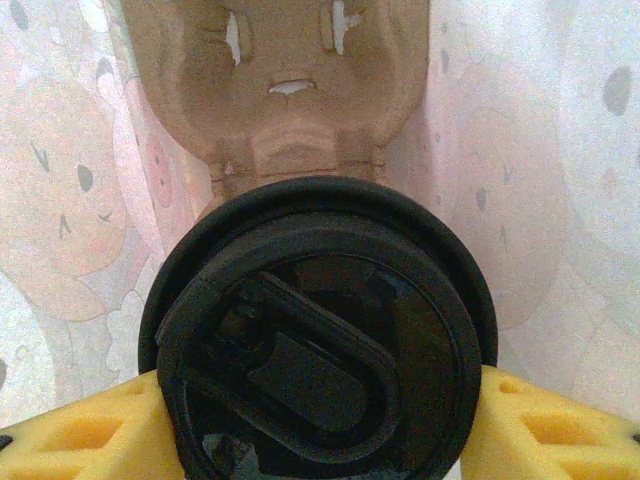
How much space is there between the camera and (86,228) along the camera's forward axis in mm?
200

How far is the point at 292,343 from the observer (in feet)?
0.27

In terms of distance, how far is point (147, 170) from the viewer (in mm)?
192

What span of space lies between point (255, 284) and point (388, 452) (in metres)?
0.05

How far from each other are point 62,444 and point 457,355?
78 millimetres

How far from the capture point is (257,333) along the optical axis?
0.08 meters

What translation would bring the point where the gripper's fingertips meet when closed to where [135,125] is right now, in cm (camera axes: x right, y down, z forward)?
(-8.8, -9.2, 9.2)

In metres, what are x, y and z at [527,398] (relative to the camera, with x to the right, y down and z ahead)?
(0.040, 0.030, 0.076)

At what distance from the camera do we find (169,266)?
3.63 inches

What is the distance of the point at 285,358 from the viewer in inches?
3.31

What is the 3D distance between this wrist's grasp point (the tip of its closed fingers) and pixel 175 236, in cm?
13.9

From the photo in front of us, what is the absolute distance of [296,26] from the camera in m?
0.15

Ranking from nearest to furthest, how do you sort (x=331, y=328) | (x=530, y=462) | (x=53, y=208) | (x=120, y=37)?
(x=530, y=462) < (x=331, y=328) < (x=120, y=37) < (x=53, y=208)

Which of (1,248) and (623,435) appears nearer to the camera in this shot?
(623,435)

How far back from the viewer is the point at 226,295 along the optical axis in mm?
81

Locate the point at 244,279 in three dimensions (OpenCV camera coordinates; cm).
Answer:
(-1.6, 0.7, 8.1)

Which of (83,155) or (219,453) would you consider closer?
(219,453)

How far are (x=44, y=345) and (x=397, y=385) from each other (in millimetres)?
219

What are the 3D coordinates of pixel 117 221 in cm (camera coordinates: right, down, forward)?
(-10.3, -1.2, 19.9)

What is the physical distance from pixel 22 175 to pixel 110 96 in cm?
6.1

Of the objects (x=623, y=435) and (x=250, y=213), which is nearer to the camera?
(x=623, y=435)

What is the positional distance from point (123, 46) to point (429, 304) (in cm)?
17.5

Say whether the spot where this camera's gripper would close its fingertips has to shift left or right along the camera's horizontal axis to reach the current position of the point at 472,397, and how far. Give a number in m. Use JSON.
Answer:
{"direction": "right", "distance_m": 0.032}

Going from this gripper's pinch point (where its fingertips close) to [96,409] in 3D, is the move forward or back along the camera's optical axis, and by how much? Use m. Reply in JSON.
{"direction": "back", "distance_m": 0.021}

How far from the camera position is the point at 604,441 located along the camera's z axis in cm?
6.5

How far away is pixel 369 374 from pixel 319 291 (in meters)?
0.02

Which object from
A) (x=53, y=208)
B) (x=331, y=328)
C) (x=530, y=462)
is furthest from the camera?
(x=53, y=208)
